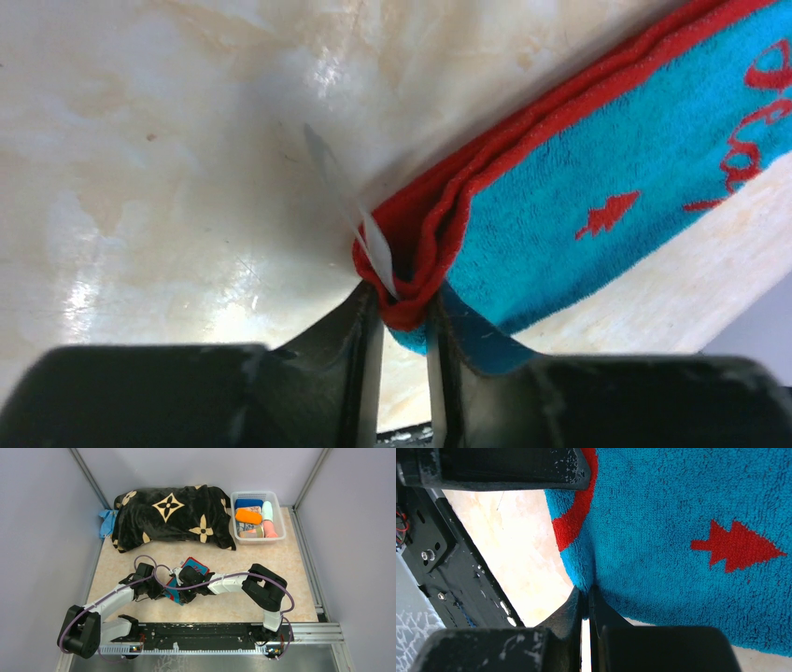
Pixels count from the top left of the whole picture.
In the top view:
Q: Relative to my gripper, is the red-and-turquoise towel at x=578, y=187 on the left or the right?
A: right
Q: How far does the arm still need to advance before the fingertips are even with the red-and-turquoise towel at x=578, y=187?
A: 1.2 in
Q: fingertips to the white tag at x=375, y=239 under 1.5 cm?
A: no
